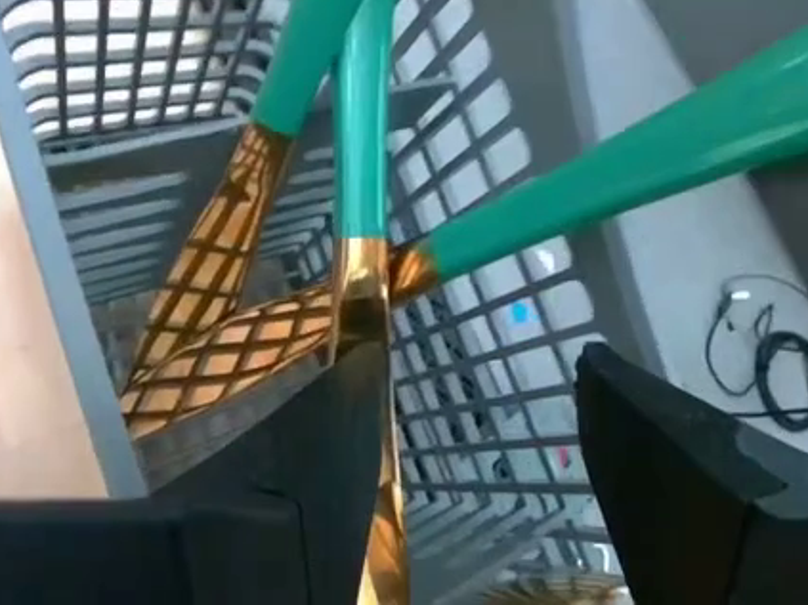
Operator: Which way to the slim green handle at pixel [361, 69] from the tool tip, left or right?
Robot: Left.
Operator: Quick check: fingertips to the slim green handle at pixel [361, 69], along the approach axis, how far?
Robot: 2.3 cm.
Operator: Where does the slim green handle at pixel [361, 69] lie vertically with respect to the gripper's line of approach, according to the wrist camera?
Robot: Up: 5.0 cm.
